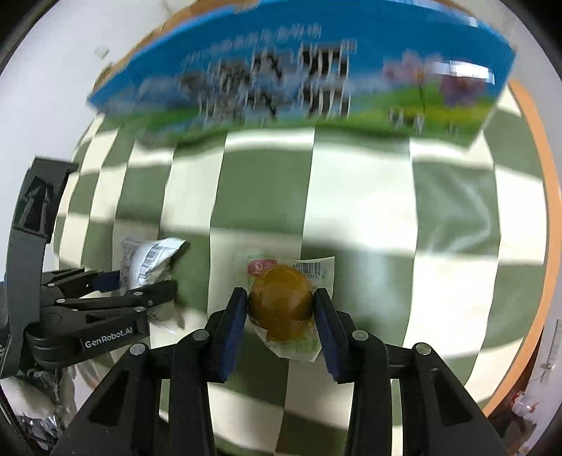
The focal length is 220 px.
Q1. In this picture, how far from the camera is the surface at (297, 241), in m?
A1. 0.155 meters

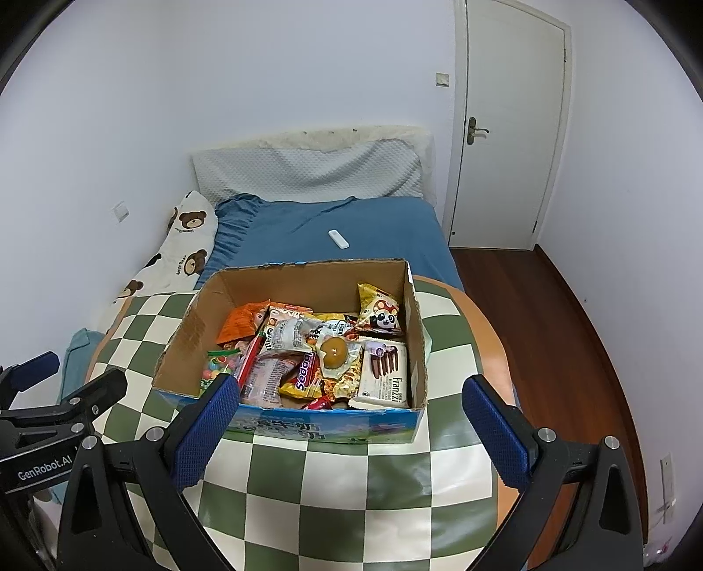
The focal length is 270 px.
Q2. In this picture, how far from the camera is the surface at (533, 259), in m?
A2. 1.821 meters

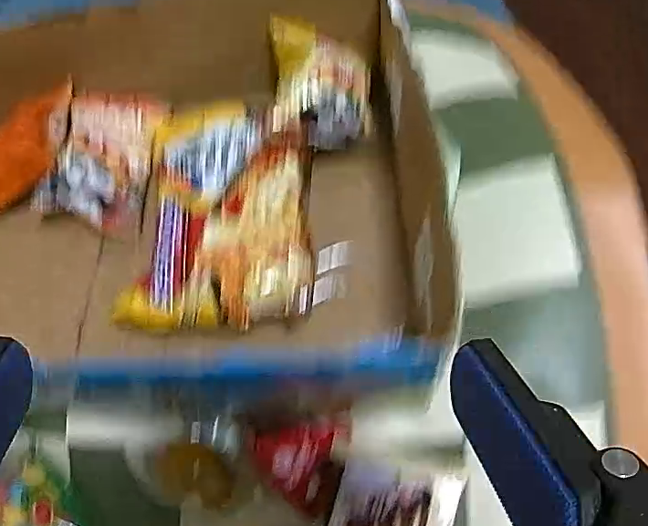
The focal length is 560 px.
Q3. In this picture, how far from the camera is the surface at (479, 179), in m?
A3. 0.334 meters

